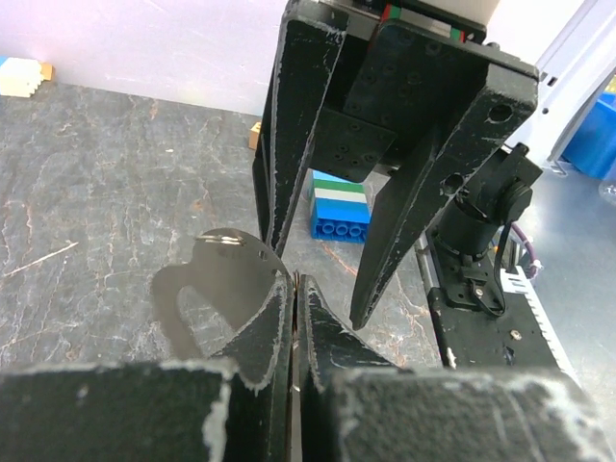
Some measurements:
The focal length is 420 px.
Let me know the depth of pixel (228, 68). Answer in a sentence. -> The image puts pixel (228, 68) at a depth of 686 millimeters.
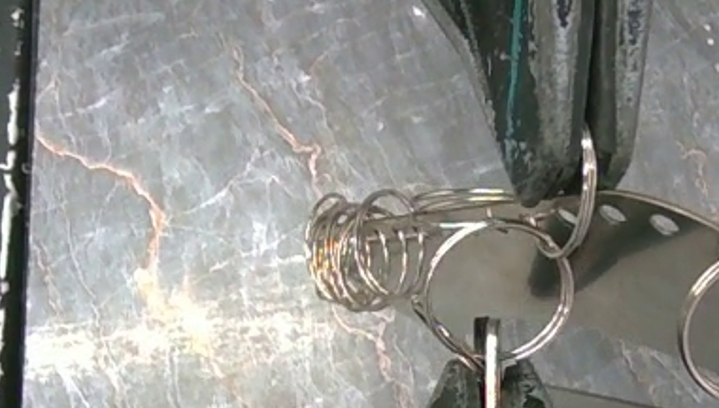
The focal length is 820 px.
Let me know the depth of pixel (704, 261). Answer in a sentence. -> The image puts pixel (704, 261) at a depth of 119 millimeters.
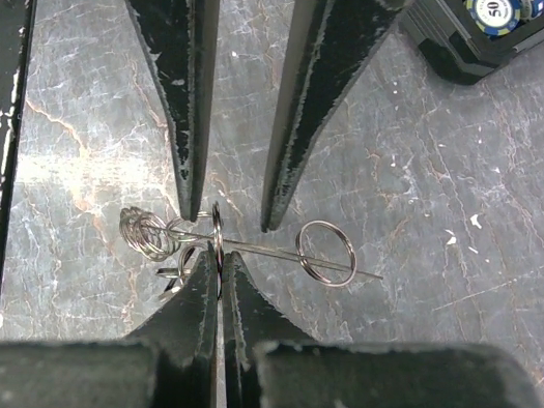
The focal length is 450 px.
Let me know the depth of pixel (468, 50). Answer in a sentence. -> The image puts pixel (468, 50) at a depth of 323 millimeters.
